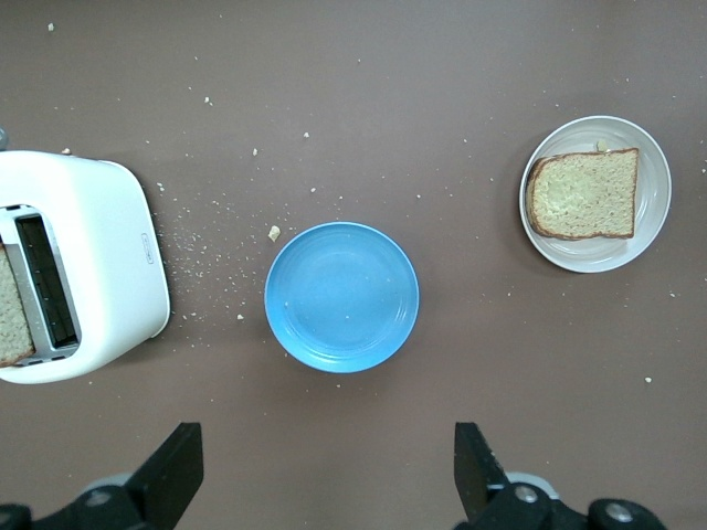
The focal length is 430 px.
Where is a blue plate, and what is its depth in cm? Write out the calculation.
Position in the image: (343, 293)
Endpoints: (265, 297), (418, 297)
Size in pixels = 418 - 265 = 153 px
True size ≈ 19.7 cm
Depth = focal length × true size / size in pixels = 430 × 19.7 / 153 = 55.4 cm
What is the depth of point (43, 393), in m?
0.579
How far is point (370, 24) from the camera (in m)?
0.528
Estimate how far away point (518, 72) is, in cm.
54.1
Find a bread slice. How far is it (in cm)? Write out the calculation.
Position in the image: (580, 193)
Endpoints: (526, 193), (635, 193)
Size in pixels = 635 - 526 = 109 px
True size ≈ 14.2 cm
Depth = focal length × true size / size in pixels = 430 × 14.2 / 109 = 56.0 cm
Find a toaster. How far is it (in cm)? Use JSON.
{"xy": [77, 231], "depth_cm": 39.8}
